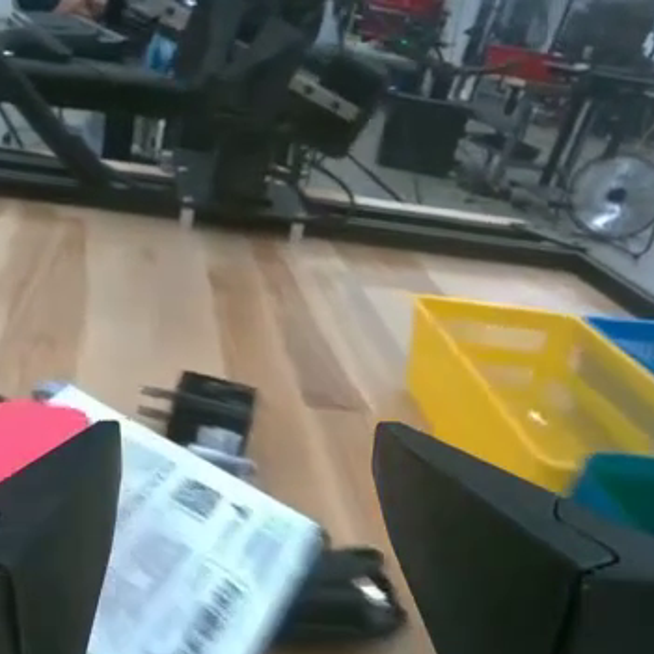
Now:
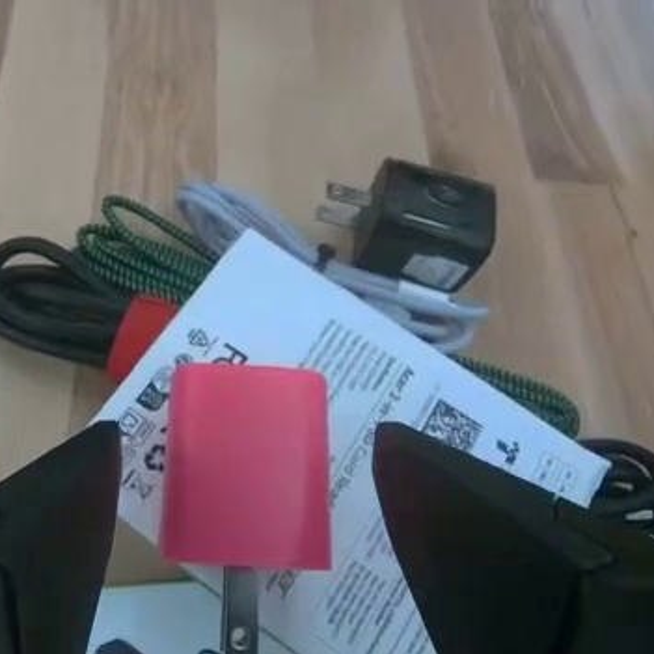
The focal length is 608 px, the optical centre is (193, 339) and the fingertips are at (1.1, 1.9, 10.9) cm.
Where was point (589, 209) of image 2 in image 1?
[344, 425]
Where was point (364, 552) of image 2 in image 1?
[125, 568]
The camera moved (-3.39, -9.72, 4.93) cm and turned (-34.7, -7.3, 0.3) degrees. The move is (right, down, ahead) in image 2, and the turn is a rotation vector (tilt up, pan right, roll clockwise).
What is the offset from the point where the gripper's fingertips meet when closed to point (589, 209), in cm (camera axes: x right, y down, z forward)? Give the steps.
In image 1: (344, 425)
Lens distortion: small
Without the rotation = (344, 425) rotated by (34.7, 7.3, -0.3) degrees = (453, 27)
Disparity in y = 27 - 209 = -182 px
Pixels from centre = 27 - 339 = -312 px
Depth = (focal length * move down - pixels from centre * move ahead) / disparity = (608 * (-9.72) - (-312) * 4.93) / (-182) = (-5909.76 - (-1538.16)) / (-182) = -4371.6 / (-182) = 24.0 cm
Right of the camera ≈ 15.8 cm
Down from the camera ≈ -5.2 cm
Offset = (right, down, depth) - fingertips = (15.8, -5.2, 24.0) - (1.1, 1.9, 10.9) = (14.7, -7.1, 13.1) cm
Is that point where the fingertips would close? no
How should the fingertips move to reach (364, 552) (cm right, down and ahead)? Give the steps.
In image 1: (125, 568)
Lens distortion: small
Without the rotation = (125, 568) rotated by (34.7, 7.3, -0.3) degrees = (206, 186)
Disparity in y = 186 - 552 = -366 px
Pixels from centre = 186 - 339 = -153 px
Depth = (focal length * move down - pixels from centre * move ahead) / disparity = (608 * (-9.72) - (-153) * 4.93) / (-366) = (-5909.76 - (-754.29)) / (-366) = -5155.47 / (-366) = 14.1 cm
Right of the camera = (x - centre x) * depth / focal length = (364 - 193) * 14.1 / 608 = 4.0 cm
Down from the camera = (y - centre y) * depth / focal length = (552 - 339) * 14.1 / 608 = 4.9 cm
Offset = (right, down, depth) - fingertips = (4.0, 4.9, 14.1) - (1.1, 1.9, 10.9) = (2.9, 3.0, 3.2) cm
Is that point where the fingertips would close? no
